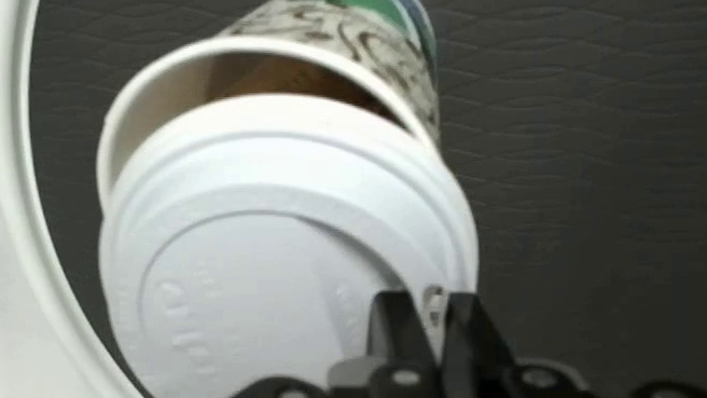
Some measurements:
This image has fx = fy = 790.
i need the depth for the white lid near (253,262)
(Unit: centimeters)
16.8 cm
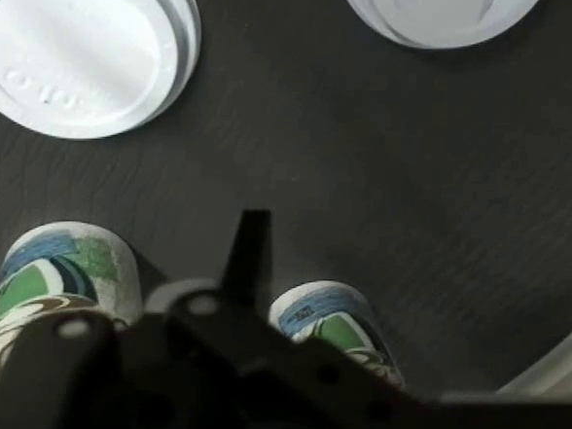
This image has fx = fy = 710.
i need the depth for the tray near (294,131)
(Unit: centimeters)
32.4 cm
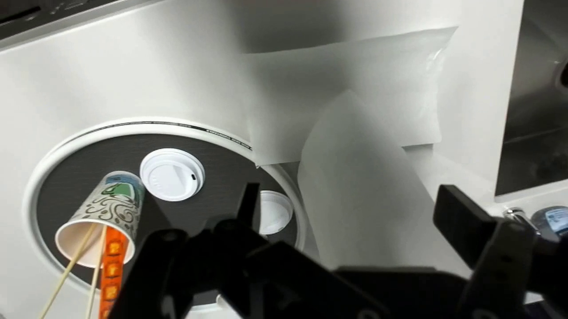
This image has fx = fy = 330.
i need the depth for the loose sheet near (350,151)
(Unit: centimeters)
38.8 cm
